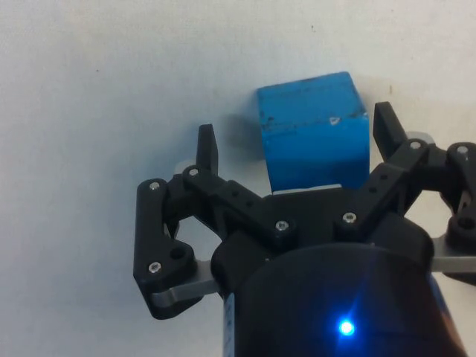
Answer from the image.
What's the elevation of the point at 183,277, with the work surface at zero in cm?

13.2 centimeters

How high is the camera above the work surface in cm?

22.8 centimeters

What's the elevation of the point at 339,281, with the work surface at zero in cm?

15.6 centimeters

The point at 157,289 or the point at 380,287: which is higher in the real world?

the point at 380,287

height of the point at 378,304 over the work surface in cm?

16.4 centimeters

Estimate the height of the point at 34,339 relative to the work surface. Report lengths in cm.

0.0 centimeters

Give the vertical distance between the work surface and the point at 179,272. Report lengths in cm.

13.3 centimeters

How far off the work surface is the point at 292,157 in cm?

5.0 centimeters

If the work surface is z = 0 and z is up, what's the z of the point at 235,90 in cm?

0.0 centimeters

